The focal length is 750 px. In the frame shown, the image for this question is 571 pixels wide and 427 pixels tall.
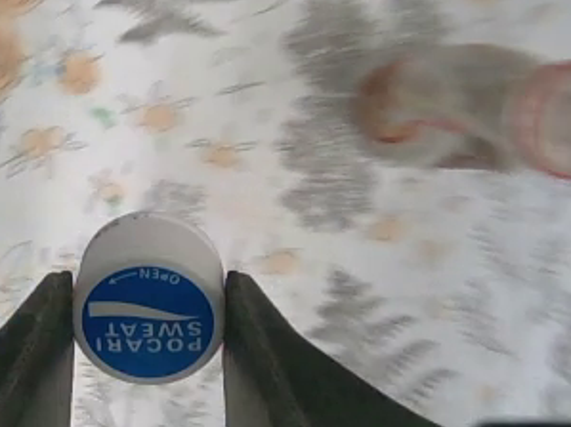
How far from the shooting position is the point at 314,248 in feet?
1.270

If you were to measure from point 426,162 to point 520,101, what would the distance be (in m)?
0.116

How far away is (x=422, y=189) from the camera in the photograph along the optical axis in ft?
1.328

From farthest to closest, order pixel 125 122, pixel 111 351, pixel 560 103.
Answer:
pixel 125 122 > pixel 560 103 > pixel 111 351

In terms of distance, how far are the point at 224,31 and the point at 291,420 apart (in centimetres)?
30.1

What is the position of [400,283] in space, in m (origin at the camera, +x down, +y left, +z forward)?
(0.036, -0.058, 0.406)

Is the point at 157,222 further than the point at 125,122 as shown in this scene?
No

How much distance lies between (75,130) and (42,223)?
0.046m

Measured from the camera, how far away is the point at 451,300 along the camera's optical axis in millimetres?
417

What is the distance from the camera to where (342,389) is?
0.091 metres

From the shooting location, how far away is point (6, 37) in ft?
1.063

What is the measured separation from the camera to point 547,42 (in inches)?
16.60

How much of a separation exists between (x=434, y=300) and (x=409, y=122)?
0.368 ft

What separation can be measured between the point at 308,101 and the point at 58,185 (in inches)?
5.11

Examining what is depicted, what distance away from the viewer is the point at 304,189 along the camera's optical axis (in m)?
0.382

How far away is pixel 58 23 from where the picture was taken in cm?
33.2

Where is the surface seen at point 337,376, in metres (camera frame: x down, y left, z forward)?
(0.020, -0.006, 0.096)

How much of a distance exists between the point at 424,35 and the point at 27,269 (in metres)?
0.231

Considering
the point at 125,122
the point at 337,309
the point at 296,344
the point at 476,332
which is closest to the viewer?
the point at 296,344

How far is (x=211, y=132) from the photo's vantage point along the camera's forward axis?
0.362 meters

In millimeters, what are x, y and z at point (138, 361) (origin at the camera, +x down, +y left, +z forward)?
(27, 27, 135)

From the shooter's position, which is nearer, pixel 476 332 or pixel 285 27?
pixel 285 27
